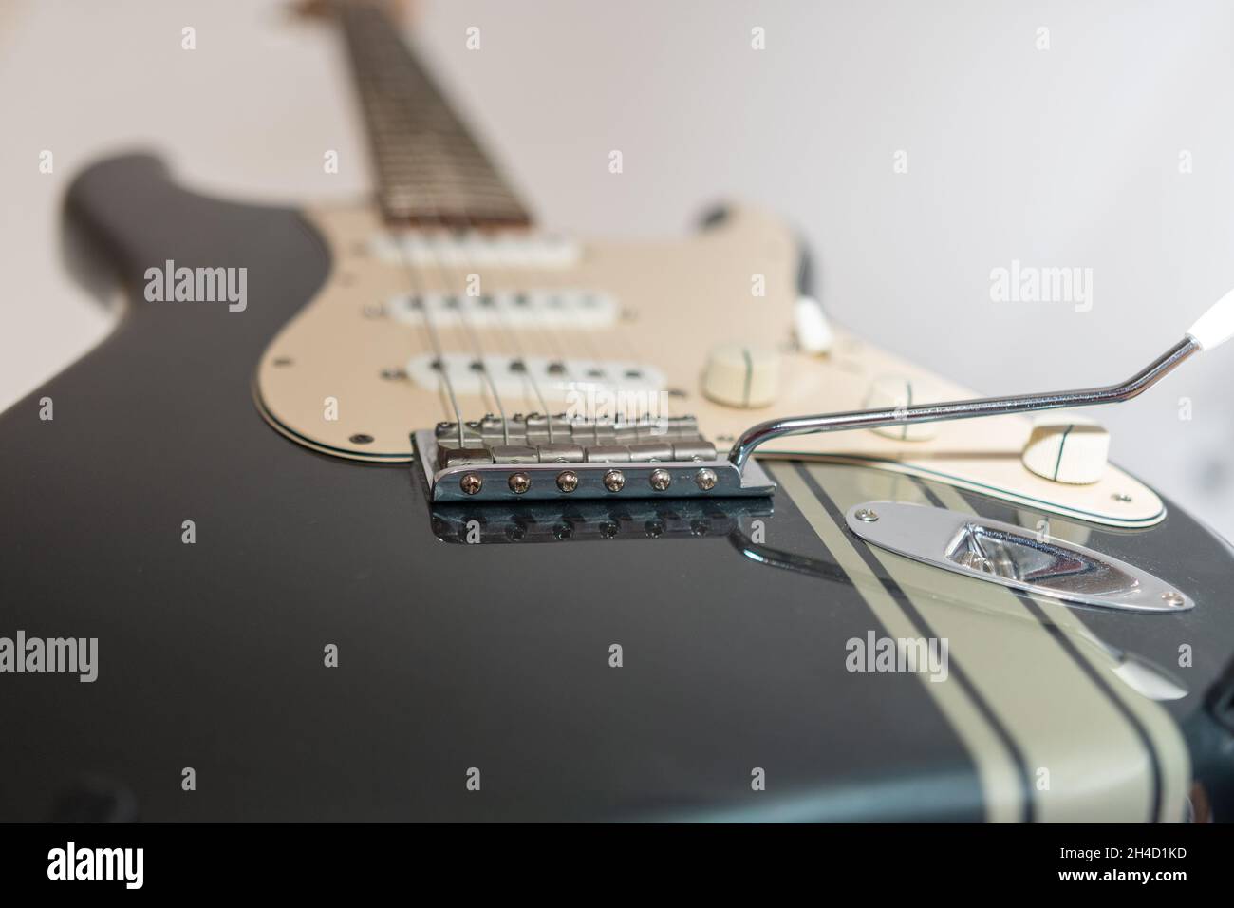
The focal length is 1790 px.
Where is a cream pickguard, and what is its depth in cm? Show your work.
Location: (638, 325)
Opposite edges: (292, 319), (1156, 498)
Size in the image = √((1156 - 292)² + (498 - 319)²) = 882 px
Actual size ≈ 24.6 cm
Depth = focal length × actual size / size in the image = 1790 × 24.6 / 882 = 49.9 cm
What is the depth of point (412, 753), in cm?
33.2
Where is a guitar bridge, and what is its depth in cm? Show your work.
Location: (578, 461)
Opposite edges: (418, 454), (765, 473)
Size in the image = √((765 - 418)² + (473 - 454)²) = 348 px
Actual size ≈ 8.1 cm
Depth = focal length × actual size / size in the image = 1790 × 8.1 / 348 = 41.7 cm
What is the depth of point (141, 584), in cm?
36.8
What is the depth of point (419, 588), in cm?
37.2
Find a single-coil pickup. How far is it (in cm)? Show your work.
Location: (548, 381)
Opposite edges: (407, 366), (664, 393)
Size in the image = √((664 - 407)² + (393 - 366)²) = 258 px
Actual size ≈ 6.7 cm
Depth = focal length × actual size / size in the image = 1790 × 6.7 / 258 = 46.5 cm
